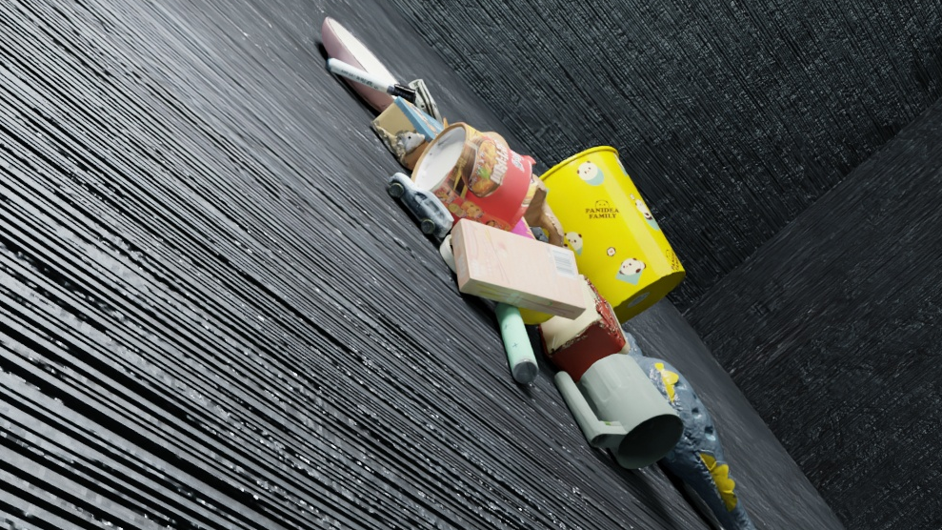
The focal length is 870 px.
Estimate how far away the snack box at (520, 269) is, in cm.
97.2
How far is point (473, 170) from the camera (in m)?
1.027
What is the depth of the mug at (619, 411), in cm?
96.8
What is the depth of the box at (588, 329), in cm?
108.8
